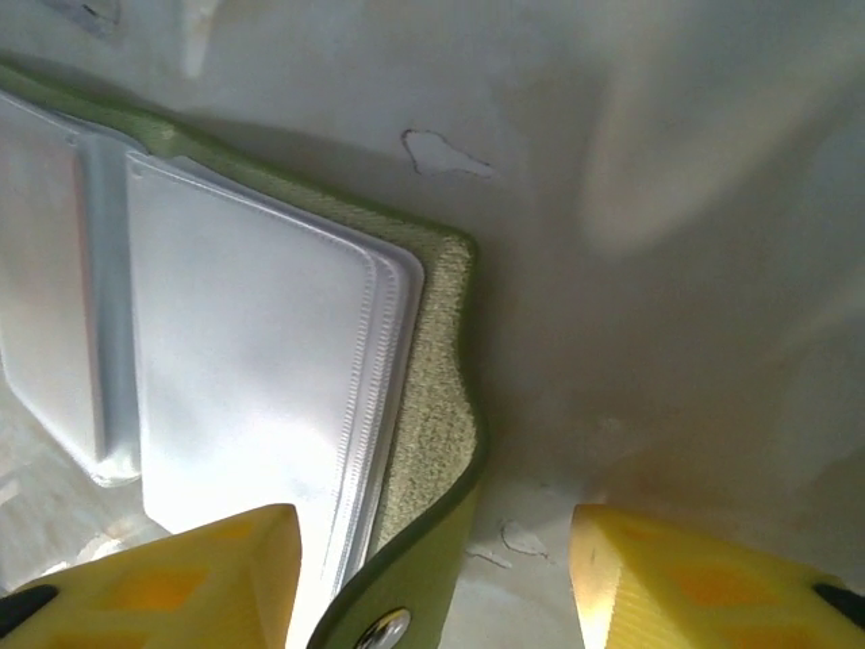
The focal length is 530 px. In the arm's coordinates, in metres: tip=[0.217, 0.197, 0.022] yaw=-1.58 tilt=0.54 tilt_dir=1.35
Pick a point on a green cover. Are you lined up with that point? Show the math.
Green cover: pixel (439, 436)
Where the gripper would land: (436, 531)
Gap right in the image ≈ -0.002 m
Gap up in the image ≈ 0.016 m
Image right, in the arm's axes = (cos(yaw), sin(yaw)) = (cos(-1.58), sin(-1.58)) = (-0.009, -1.000)
Image up, in the arm's axes = (-sin(yaw), cos(yaw)) = (1.000, -0.009)
Move = gap right × image right + gap up × image up = -0.002 × (-0.009, -1.000) + 0.016 × (1.000, -0.009) = (0.016, 0.002) m
Target = tip + move = (0.217, 0.197) + (0.016, 0.002) = (0.233, 0.199) m
Distance to move = √(0.016² + 0.002²) = 0.016 m
Lined up (within 0.02 m)? 0.016 < 0.02, so yes
